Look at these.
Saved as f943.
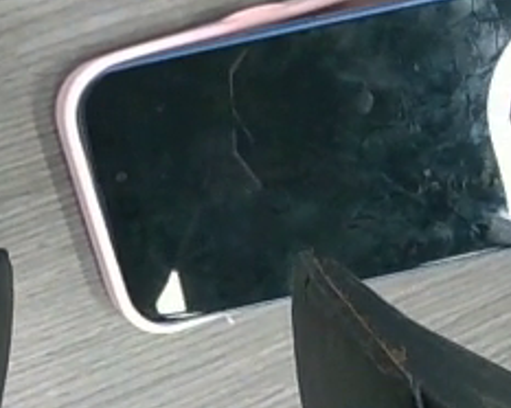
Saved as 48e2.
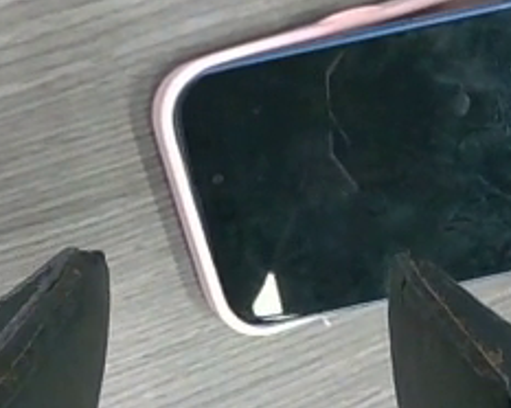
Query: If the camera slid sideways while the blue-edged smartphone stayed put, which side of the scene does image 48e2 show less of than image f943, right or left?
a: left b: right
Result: b
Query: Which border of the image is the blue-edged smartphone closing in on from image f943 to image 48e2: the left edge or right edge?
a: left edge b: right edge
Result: b
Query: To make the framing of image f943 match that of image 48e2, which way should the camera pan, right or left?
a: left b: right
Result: a
